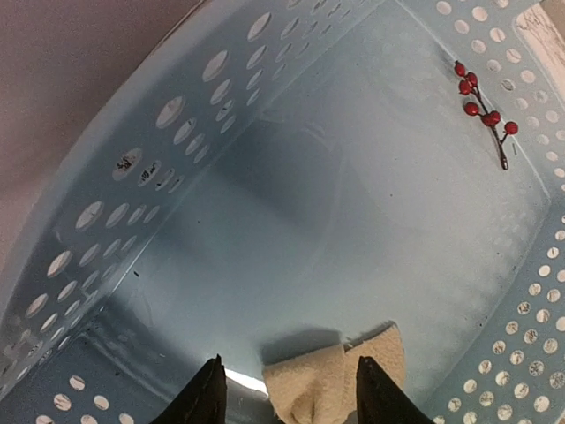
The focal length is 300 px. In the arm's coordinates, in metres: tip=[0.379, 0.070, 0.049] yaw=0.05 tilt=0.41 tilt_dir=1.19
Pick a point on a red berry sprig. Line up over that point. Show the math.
Red berry sprig: at (491, 118)
Going straight down, the gripper lands at: (274, 324)
Error right in the picture ≈ 0.120 m
Error up in the picture ≈ 0.104 m
Picture right, in the arm's axes = (cos(yaw), sin(yaw)) = (cos(0.05), sin(0.05)) = (0.999, 0.050)
Picture up, in the arm's axes = (-sin(yaw), cos(yaw)) = (-0.050, 0.999)
Move = error right * picture right + error up * picture up = 0.120 * (0.999, 0.050) + 0.104 * (-0.050, 0.999) = (0.115, 0.110) m
Target = tip + move = (0.379, 0.070) + (0.115, 0.110) = (0.494, 0.180) m
Length of the move = sqrt(0.115^2 + 0.110^2) = 0.159 m
Already lined up (within 0.02 m)? 0.159 >= 0.02, so no
